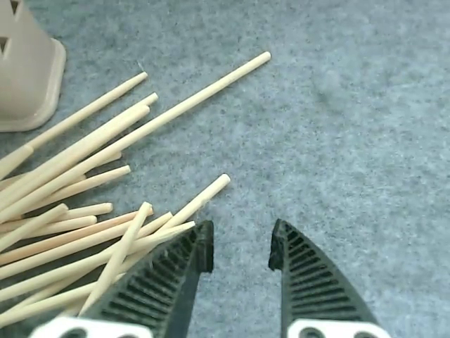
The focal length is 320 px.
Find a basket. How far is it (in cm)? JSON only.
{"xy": [24, 78], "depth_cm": 16.9}
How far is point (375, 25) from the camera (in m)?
0.214
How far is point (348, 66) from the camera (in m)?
0.201
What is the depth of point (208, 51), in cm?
21.1
